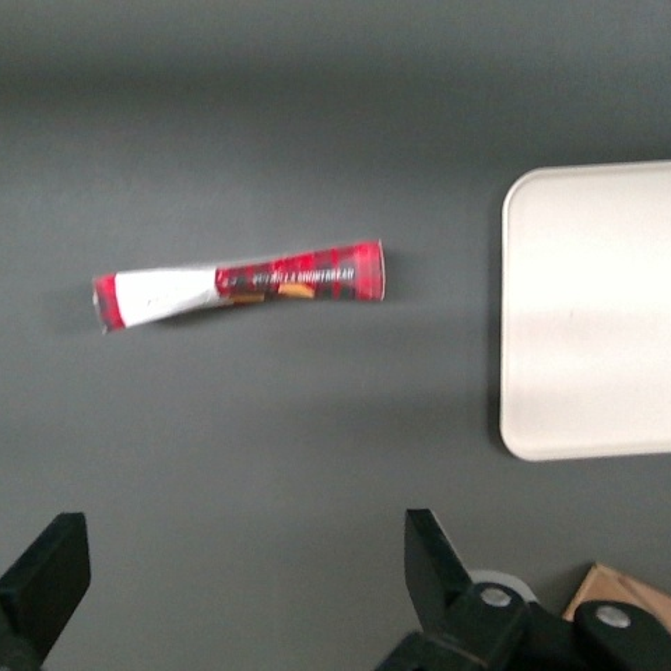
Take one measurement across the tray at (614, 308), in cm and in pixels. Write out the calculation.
Actual size ≈ 27.1 cm
Opposite edges: (612, 165), (612, 456)
Size in the image = 456 − 165 = 291 px
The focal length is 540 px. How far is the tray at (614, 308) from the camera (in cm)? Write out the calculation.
Distance = focal length × actual size / size in the image = 540 × 27.1 / 291 = 50.3 cm
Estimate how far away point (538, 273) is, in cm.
48.8
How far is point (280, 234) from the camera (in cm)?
48.4
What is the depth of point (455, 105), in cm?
46.3
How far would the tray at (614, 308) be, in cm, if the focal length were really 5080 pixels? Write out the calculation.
Distance = focal length × actual size / size in the image = 5080 × 27.1 / 291 = 473.1 cm
